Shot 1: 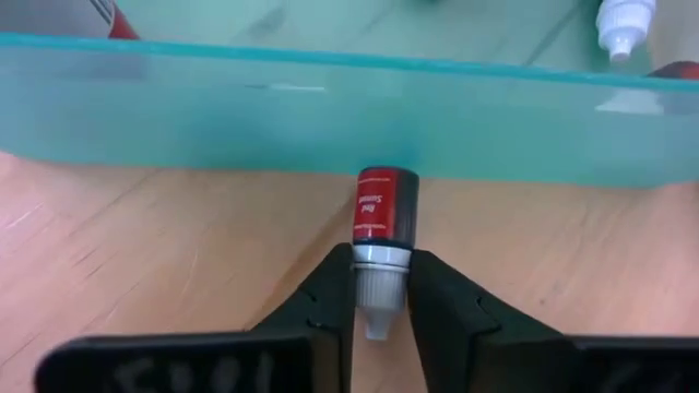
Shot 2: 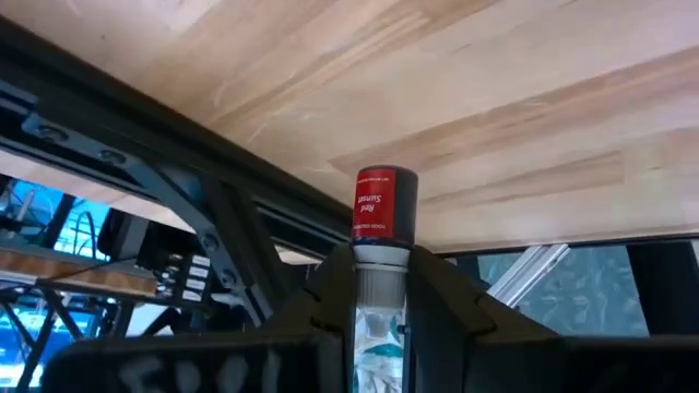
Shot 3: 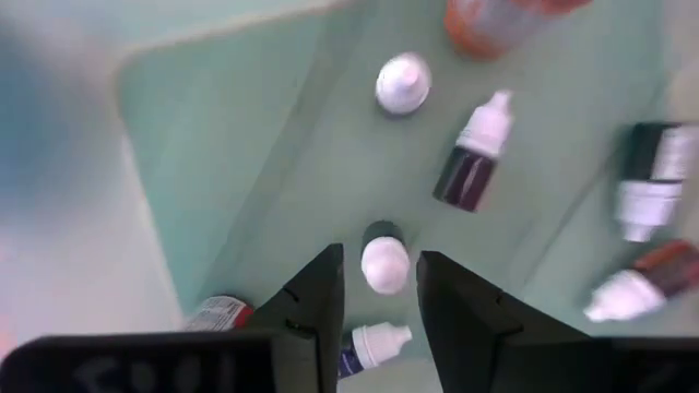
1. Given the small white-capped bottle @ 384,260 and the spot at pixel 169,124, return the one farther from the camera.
The spot at pixel 169,124
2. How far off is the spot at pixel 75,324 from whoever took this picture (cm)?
17.8 centimetres
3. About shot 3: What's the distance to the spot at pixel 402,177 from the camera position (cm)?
15.7 centimetres
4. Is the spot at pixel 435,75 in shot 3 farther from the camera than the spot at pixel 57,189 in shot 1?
Yes
